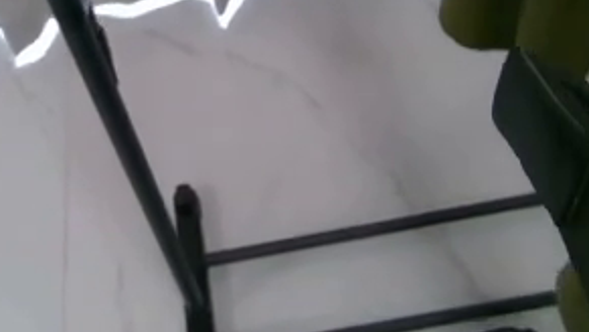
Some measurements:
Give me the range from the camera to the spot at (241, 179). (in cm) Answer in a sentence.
Relative to the camera, the spot at (241, 179) sits at a depth of 106.3 centimeters.
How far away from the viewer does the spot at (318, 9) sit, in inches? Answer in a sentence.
The depth of the spot at (318, 9) is 50.8 inches.
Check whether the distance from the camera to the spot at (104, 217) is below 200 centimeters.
Yes.
